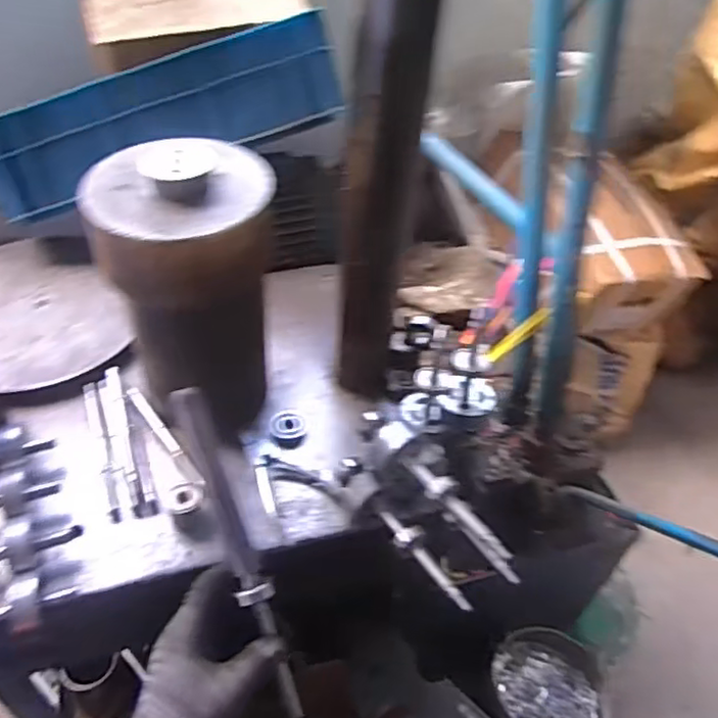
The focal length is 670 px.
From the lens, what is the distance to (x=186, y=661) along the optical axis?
43.0cm

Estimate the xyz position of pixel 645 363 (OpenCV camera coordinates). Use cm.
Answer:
(51.0, 0.9, 124.2)

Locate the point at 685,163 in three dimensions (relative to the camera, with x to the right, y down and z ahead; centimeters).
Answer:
(55.2, -33.1, 119.3)

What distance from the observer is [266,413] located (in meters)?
0.700

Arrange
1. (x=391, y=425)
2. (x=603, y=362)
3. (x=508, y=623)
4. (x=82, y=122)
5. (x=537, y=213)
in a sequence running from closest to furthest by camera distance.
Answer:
1. (x=391, y=425)
2. (x=537, y=213)
3. (x=82, y=122)
4. (x=508, y=623)
5. (x=603, y=362)

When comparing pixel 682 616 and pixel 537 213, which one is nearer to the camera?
pixel 537 213

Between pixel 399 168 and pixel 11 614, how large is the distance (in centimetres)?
46.2

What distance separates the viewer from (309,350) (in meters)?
0.764

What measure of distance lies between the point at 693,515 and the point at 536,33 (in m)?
0.930

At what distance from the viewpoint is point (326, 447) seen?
720mm

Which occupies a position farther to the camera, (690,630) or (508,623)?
(690,630)

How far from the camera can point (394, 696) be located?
0.722m

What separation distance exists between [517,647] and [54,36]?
3.619 feet

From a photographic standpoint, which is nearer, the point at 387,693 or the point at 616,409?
the point at 387,693

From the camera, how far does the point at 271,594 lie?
0.482m

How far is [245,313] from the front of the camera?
592 mm

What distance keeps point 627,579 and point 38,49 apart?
1.231 m

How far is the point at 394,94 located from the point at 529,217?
23.4 centimetres

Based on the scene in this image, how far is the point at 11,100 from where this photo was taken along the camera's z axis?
3.293ft

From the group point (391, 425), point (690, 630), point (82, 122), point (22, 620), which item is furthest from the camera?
point (690, 630)

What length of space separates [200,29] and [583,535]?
766mm

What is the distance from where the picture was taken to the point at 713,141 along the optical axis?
1.100 m

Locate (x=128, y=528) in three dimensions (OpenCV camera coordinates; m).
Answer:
(-0.212, 0.155, 0.589)
